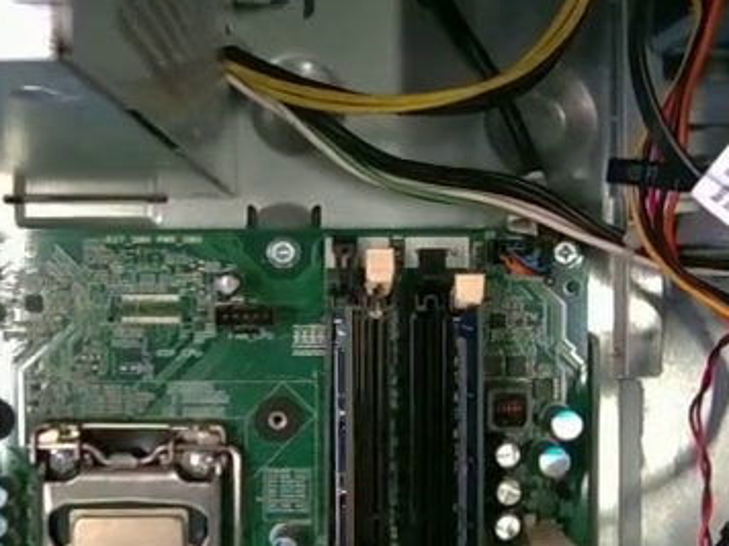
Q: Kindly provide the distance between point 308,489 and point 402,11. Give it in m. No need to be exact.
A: 0.13
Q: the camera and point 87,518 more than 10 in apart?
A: no
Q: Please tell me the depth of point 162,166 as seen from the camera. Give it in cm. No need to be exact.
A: 15
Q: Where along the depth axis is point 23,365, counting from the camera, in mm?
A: 204
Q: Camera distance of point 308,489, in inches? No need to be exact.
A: 8
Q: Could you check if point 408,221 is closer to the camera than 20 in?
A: yes
